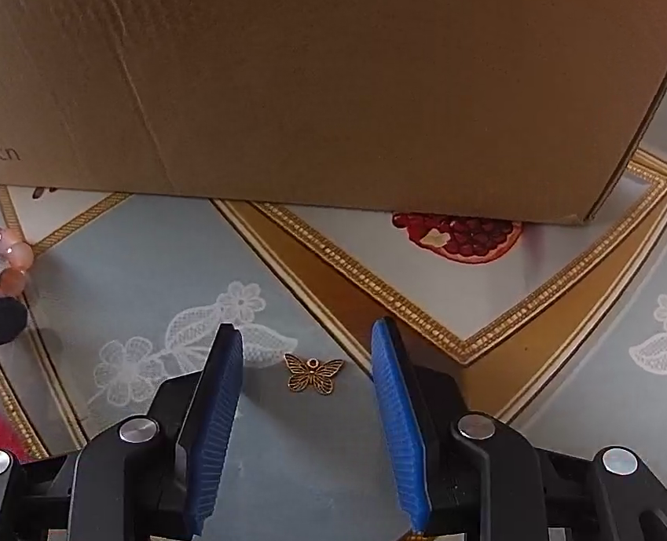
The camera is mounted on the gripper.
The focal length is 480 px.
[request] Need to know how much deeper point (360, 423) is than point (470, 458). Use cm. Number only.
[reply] 4.6
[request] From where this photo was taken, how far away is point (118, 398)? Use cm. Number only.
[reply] 12.5
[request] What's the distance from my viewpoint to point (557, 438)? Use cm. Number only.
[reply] 11.0
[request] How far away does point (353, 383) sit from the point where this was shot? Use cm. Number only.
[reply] 12.5
